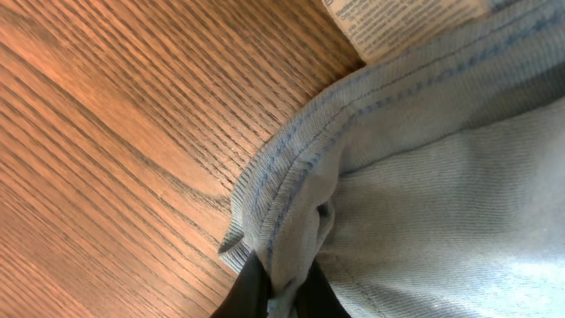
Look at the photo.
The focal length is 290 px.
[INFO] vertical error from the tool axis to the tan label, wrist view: up 7.1 cm
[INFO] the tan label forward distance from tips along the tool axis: 0.7 cm
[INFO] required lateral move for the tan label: right
